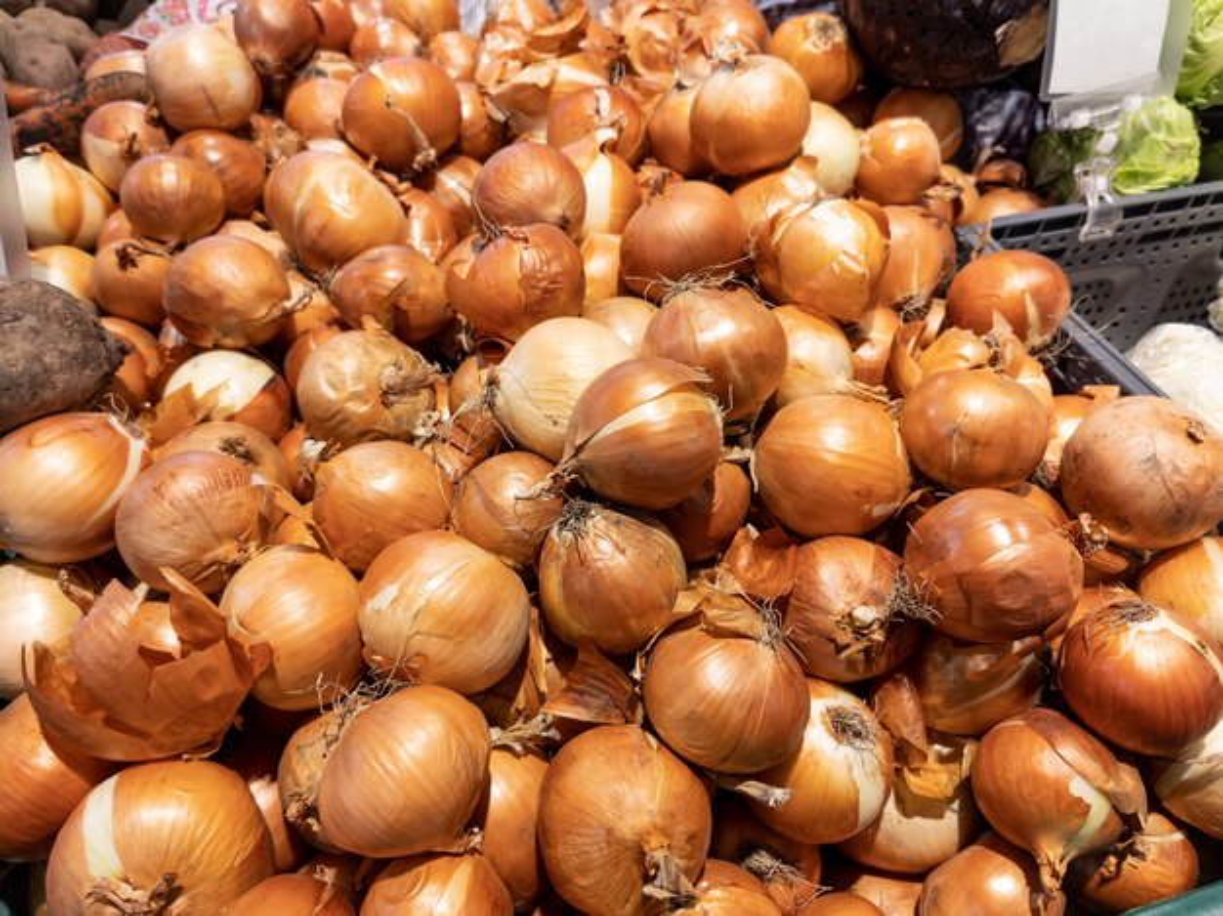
Question: Planning a pinch grasp on the onion at pixel (1054,790): how wide is it, in centimeters? A rough figure will do. Reply in plain English.
Answer: In reality, the onion at pixel (1054,790) is 7 cm wide.

